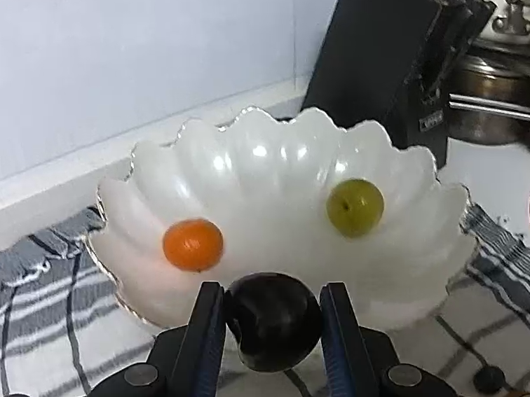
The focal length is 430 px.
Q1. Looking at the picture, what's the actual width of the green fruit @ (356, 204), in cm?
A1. About 5 centimeters across.

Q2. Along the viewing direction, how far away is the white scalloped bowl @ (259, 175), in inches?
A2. I'd estimate 17 inches.

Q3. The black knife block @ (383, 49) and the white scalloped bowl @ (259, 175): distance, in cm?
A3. Roughly 17 centimeters in a straight line.

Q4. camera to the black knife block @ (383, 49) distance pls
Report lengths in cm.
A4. 38 centimeters.

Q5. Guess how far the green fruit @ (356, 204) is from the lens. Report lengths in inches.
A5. Approximately 14 inches.

